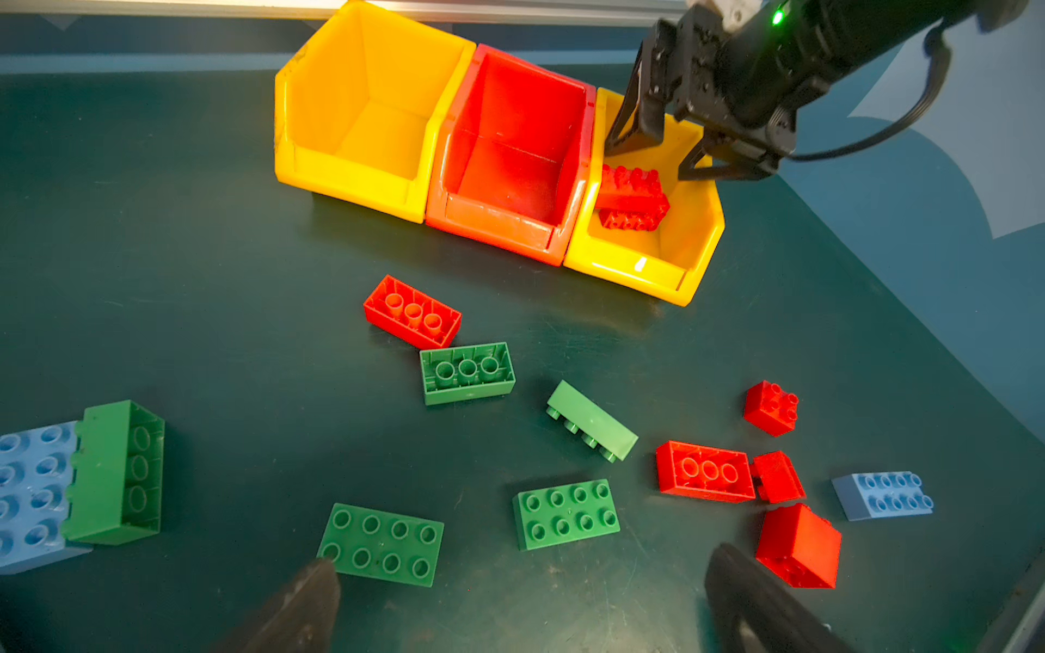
What's the depth of the end yellow bin @ (368, 85) in this frame?
1. 9.2 cm
2. 18.5 cm
3. 37.1 cm
-> 3
I'm trying to tell which is farther from the camera, the green brick @ (379, 545) or the blue brick @ (876, 495).
1. the blue brick
2. the green brick
-> 1
What would the green brick @ (379, 545) measure tip to tip?
1. 3.7 cm
2. 6.3 cm
-> 2
